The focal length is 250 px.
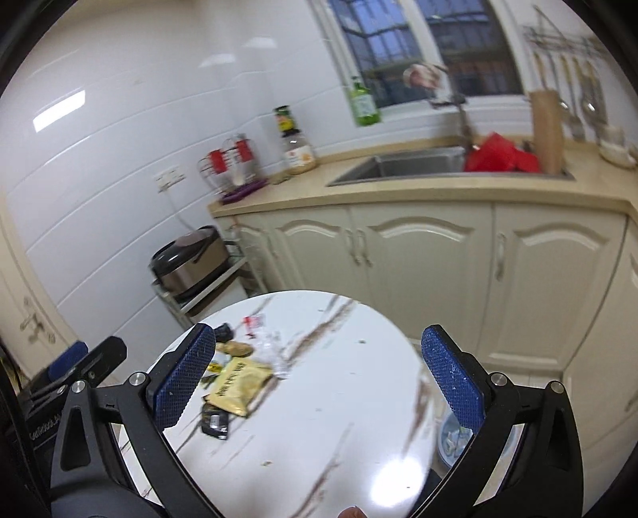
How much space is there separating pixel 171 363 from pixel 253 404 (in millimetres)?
306

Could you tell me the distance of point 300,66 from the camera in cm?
108.0

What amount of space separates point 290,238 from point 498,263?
77.8 cm

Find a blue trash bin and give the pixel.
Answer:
(448, 438)

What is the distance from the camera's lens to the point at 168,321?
3.688 ft

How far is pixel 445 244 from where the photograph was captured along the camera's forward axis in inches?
24.84

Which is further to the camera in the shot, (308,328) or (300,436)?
(308,328)

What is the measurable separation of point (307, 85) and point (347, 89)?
0.789 feet

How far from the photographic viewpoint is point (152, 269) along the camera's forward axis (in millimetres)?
903

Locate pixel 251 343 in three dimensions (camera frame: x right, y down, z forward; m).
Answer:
(-0.124, 0.164, 0.436)

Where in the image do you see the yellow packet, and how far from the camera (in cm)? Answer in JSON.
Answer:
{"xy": [237, 380], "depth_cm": 33.2}

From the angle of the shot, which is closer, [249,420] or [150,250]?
[249,420]

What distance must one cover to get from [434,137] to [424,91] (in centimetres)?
24.6

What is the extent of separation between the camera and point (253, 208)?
1.041 metres

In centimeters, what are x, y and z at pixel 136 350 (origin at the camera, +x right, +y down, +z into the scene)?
(-95.4, 49.4, 97.3)

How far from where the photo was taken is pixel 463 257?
61.5cm

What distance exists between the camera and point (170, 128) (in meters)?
1.039

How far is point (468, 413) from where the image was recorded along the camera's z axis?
0.202 feet
